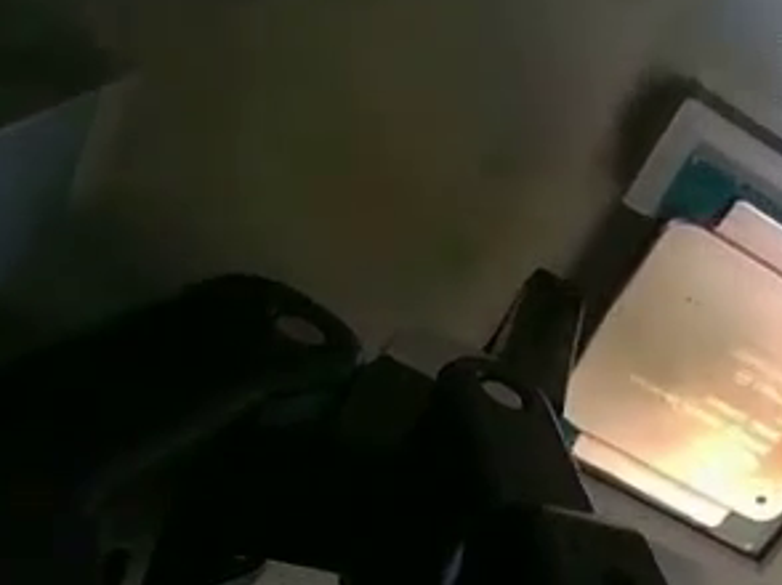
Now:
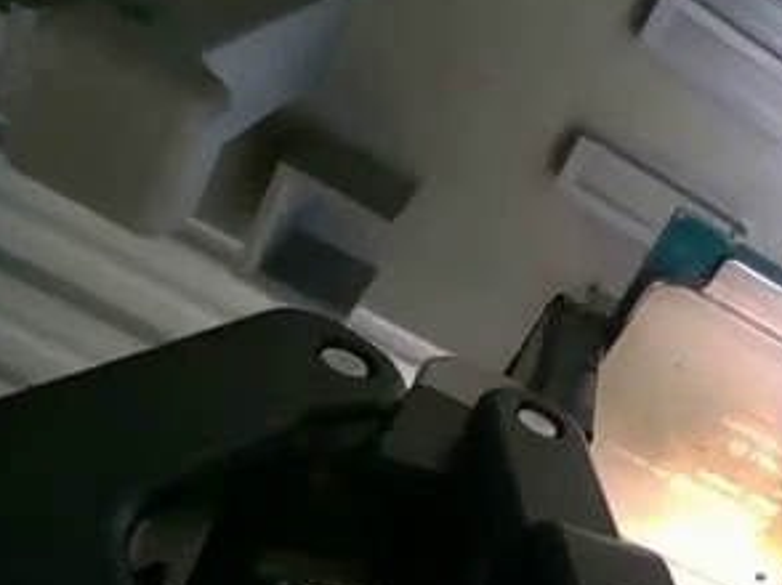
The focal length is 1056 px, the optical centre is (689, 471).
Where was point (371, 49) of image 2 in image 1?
[135, 209]
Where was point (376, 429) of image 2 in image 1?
on the gripper
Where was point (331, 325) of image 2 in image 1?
on the gripper
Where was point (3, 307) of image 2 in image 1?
out of view
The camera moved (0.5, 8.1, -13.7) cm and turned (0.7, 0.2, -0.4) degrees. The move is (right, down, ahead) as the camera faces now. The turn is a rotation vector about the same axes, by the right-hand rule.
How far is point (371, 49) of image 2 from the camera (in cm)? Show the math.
Match in image 1: (135, 209)
Lens distortion: small
Without the rotation = (135, 209) rotated by (-0.7, -0.2, 0.4) degrees = (134, 218)
Shift in x = 134 − 371 = -237 px
Pixels from centre = 134 − 689 = -555 px
Depth = (focal length × move right − pixels from centre × move ahead) ÷ shift = (1056 × 0.5 − (-555) × (-13.7)) ÷ (-237) = (528 − 7603.5) ÷ (-237) = -7075.5 ÷ (-237) = 29.9 cm
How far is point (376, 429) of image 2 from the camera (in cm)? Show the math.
Match in image 1: it moves with the camera, so can't triangulate
Depth by eye ≈ 10.5 cm
